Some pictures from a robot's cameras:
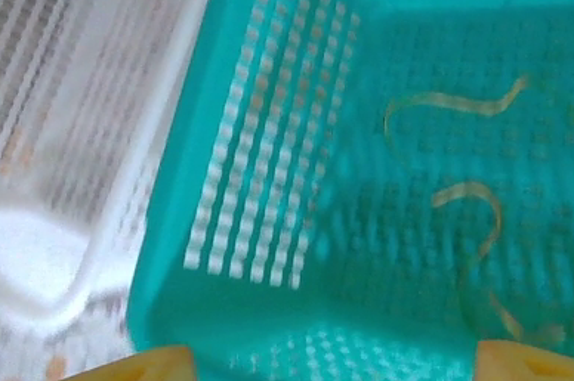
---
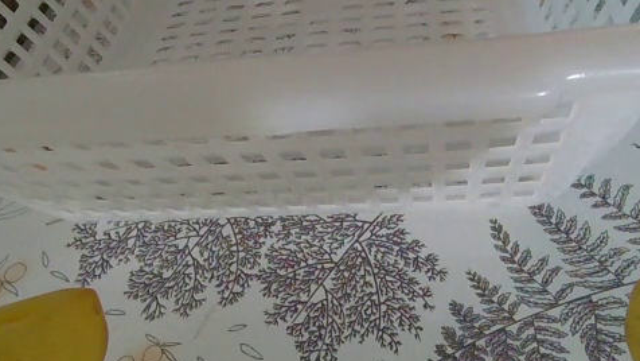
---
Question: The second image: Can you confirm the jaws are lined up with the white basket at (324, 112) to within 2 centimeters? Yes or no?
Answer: no

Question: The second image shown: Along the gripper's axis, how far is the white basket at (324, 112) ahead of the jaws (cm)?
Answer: ~1.1 centimeters

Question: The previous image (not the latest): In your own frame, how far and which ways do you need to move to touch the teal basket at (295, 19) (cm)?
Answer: left by 1.7 centimeters, up by 0.3 centimeters, forward by 24.9 centimeters

